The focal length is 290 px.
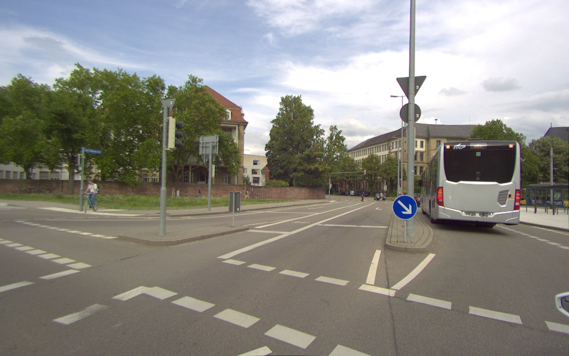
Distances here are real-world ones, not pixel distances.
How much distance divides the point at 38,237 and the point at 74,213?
7369mm

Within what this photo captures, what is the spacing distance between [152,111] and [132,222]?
117 feet

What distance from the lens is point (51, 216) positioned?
12276mm

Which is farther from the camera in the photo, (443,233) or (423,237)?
(443,233)

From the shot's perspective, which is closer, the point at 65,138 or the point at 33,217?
the point at 33,217

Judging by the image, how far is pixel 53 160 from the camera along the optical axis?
49.7 meters

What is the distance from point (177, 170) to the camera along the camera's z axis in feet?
196

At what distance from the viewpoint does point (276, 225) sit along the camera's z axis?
36.8ft

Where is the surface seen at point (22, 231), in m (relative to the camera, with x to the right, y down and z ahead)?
(-7.66, 1.43, 8.45)

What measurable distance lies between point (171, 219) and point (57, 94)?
73.6ft

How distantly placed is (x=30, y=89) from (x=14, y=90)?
2062 millimetres

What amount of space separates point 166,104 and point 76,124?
2552 cm

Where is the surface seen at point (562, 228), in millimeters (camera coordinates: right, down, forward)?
(11764, 1965, 12442)

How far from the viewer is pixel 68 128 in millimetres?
27492

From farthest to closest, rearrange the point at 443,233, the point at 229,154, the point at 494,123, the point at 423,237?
the point at 494,123
the point at 229,154
the point at 443,233
the point at 423,237

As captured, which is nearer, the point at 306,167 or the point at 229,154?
the point at 229,154

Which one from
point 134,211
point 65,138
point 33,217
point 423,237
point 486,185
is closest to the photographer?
point 423,237

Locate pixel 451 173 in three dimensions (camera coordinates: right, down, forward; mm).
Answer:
(5873, -218, 10401)

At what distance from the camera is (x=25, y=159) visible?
1775 inches

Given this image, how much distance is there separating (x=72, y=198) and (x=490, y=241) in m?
24.9

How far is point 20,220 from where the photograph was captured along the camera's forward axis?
10.5 m

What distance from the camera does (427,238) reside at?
7.46 metres

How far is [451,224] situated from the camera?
480 inches
